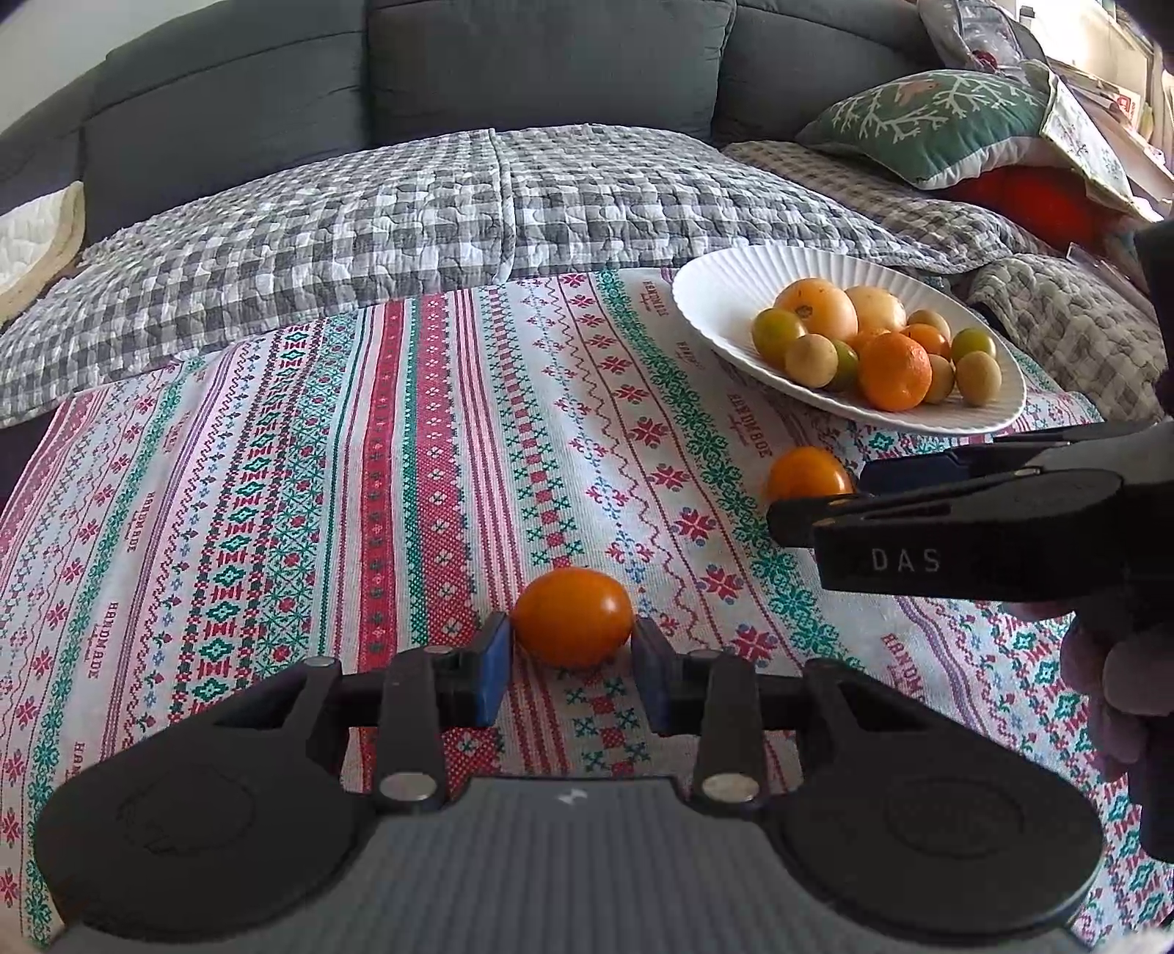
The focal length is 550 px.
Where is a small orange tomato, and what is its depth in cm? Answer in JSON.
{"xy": [573, 616], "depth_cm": 14.5}
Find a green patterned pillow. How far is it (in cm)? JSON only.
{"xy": [932, 124], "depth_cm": 39.8}
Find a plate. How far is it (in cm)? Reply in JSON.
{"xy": [720, 293], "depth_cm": 30.1}
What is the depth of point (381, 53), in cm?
61.9
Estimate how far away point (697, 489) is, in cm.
22.7
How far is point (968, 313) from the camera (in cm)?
27.2
